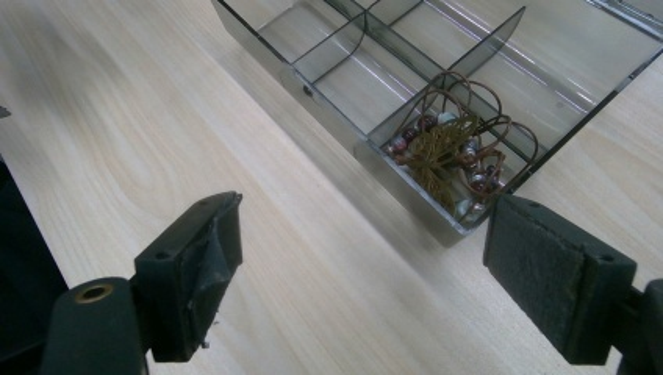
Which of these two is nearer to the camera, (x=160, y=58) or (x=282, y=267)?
(x=282, y=267)

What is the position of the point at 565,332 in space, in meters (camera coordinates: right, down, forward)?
(0.048, 0.030, 0.069)

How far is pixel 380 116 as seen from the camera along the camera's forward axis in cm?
19.1

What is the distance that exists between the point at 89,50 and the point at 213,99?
0.351 feet

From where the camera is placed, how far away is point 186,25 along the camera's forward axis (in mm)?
233

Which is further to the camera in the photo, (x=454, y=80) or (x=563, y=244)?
(x=454, y=80)

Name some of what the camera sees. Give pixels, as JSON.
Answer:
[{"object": "bracelet", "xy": [455, 149]}]

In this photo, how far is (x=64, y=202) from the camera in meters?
0.195

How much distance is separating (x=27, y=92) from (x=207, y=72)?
126 millimetres

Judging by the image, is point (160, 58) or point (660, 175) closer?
point (660, 175)

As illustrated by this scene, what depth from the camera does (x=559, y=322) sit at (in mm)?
71

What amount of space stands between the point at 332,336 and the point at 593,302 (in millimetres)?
114

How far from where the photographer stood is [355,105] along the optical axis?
0.639 ft

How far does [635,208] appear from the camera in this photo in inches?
6.30

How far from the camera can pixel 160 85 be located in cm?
21.7

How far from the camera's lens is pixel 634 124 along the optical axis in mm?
174

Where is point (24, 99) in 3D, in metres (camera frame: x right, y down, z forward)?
(-0.205, -0.059, 0.225)

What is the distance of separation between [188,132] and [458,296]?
17.2 cm
